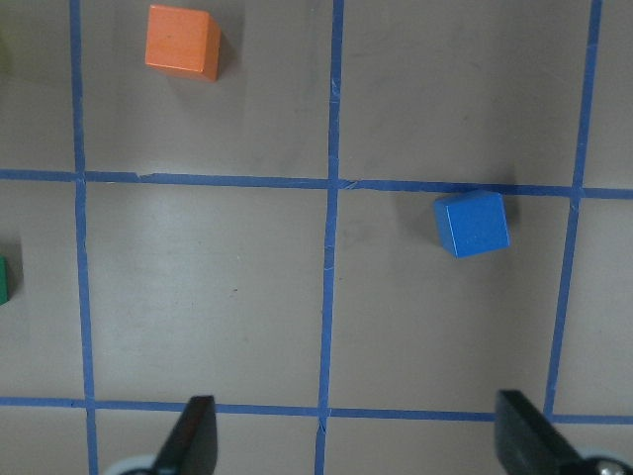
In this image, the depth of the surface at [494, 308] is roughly 18.4 in.
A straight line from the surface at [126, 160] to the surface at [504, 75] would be 14.5 in long.
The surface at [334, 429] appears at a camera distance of 19.3 in.
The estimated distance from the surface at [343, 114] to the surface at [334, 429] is 12.8 in.
